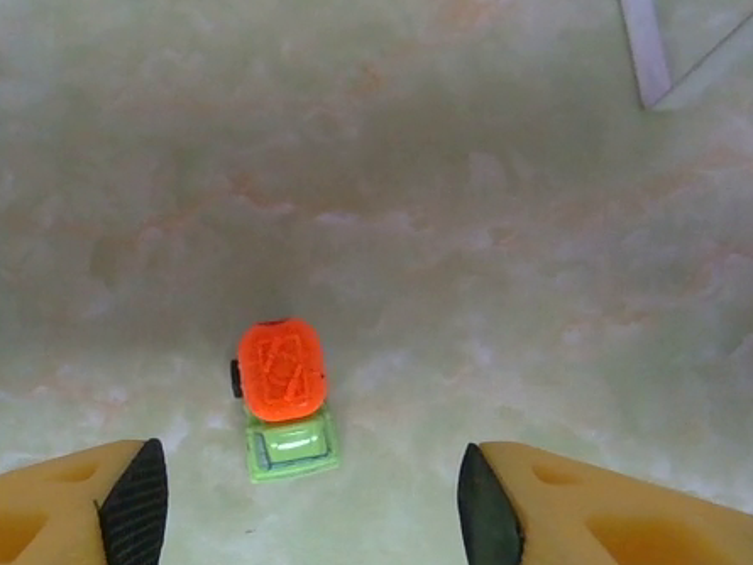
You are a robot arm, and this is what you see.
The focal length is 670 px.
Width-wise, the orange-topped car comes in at 24 millimetres.
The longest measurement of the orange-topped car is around 48 millimetres.
